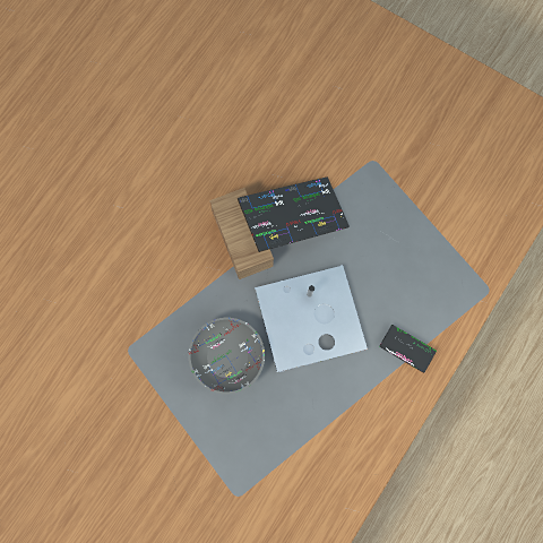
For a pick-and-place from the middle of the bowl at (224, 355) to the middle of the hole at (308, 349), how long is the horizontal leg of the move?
About 13.9 cm.
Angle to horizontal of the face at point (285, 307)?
About 0 degrees.
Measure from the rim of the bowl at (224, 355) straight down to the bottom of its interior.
About 3.5 cm.
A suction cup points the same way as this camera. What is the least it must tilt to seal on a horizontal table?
About 13 degrees.
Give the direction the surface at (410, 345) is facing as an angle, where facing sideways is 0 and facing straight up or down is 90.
About 90 degrees.
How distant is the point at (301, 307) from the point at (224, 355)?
About 15.7 cm.
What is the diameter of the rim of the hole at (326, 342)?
About 2.8 cm.
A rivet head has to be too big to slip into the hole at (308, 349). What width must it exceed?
About 2.0 cm.
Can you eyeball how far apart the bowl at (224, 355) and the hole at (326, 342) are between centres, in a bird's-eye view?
About 17.1 cm.
